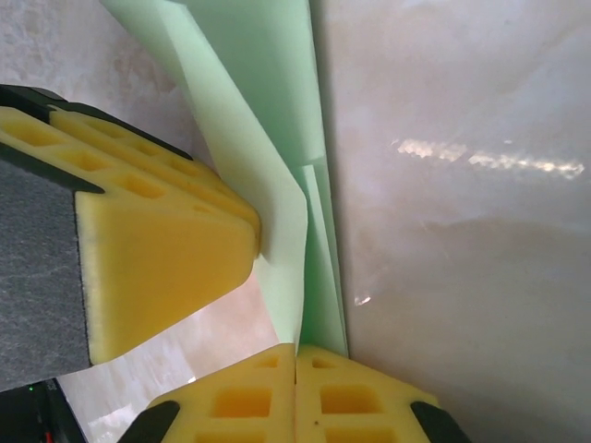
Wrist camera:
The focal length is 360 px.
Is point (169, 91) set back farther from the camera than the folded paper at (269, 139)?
yes
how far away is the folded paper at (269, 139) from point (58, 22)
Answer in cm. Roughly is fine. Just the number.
20
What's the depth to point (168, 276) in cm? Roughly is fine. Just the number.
7
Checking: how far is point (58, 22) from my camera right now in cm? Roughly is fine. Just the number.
21
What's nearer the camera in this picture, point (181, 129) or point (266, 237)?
point (266, 237)
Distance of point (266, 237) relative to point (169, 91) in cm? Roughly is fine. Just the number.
7
